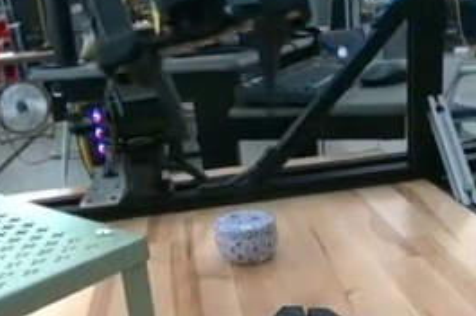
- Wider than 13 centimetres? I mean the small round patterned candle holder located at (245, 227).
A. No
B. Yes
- A
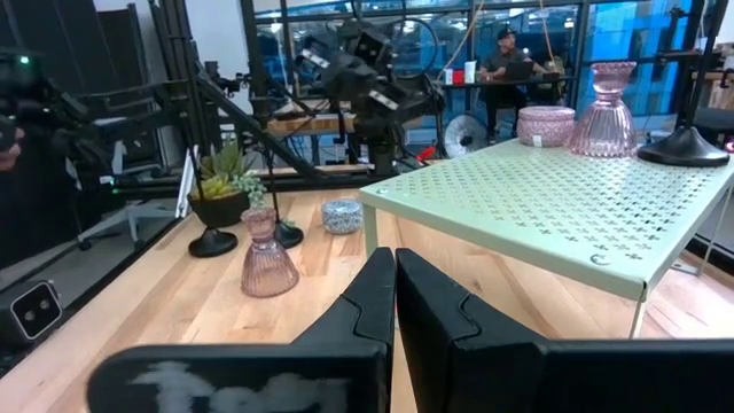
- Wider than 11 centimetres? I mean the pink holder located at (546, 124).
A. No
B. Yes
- A
